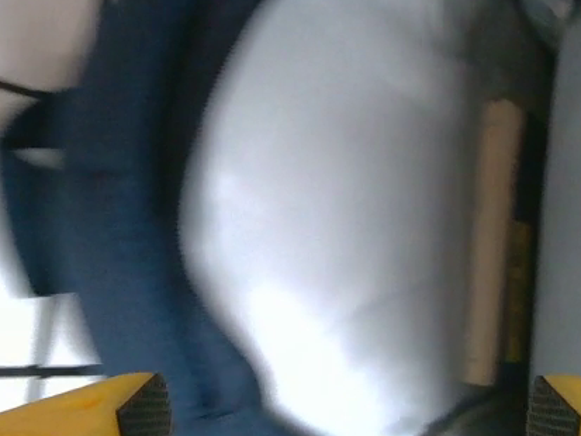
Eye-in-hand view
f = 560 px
The depth at the point at column 35, row 184 is 0.21 meters.
A straight line from the point at column 24, row 96 to the point at column 49, row 28 would be 0.03 meters long.
Along the camera's viewing axis, the point at column 49, row 28 is 0.22 meters out.
The point at column 241, row 404 has a depth from the camera of 0.18 meters.
The camera sees the point at column 30, row 76 at a depth of 0.22 meters.
The camera sees the point at column 24, row 96 at a depth of 0.21 meters.
The distance from the point at column 11, row 370 to the point at column 30, row 76 is 0.11 meters.
Between the point at column 35, row 184 and the point at column 241, row 404, the distance is 0.11 meters.
